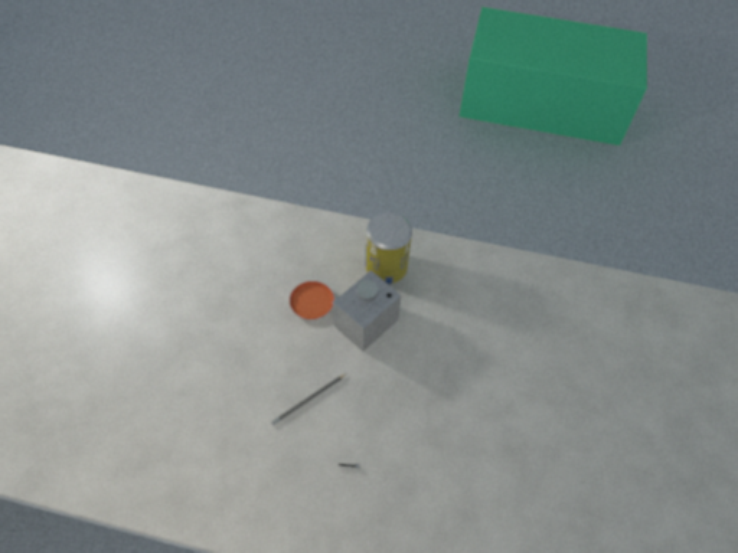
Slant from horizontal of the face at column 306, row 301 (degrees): 0
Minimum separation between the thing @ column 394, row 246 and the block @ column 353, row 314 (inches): 1
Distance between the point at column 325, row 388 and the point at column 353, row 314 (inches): 5
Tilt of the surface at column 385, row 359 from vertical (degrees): 90
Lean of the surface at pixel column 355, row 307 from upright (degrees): 88
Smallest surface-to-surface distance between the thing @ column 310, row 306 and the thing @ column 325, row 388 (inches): 4
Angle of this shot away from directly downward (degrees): 34
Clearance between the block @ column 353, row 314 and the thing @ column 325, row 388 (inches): 2
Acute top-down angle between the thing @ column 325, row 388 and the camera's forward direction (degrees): 51
